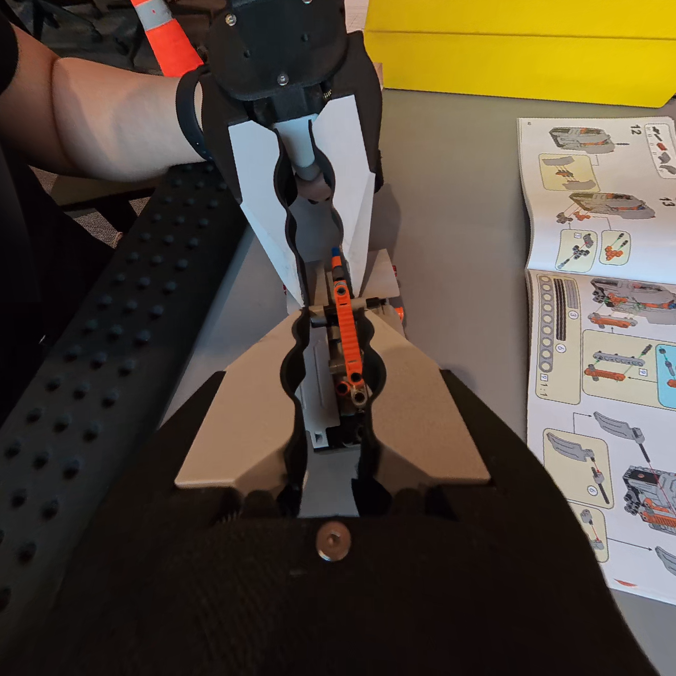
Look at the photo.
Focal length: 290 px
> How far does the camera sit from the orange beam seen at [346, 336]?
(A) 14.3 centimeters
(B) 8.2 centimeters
A
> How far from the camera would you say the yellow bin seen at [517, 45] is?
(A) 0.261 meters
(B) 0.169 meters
A
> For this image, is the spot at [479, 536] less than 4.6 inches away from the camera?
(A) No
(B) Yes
B
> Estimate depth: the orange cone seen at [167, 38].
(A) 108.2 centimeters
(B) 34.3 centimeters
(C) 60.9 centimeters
A
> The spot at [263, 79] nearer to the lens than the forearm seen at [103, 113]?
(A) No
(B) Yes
B
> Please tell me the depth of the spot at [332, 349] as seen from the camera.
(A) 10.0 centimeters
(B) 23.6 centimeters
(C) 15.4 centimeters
C
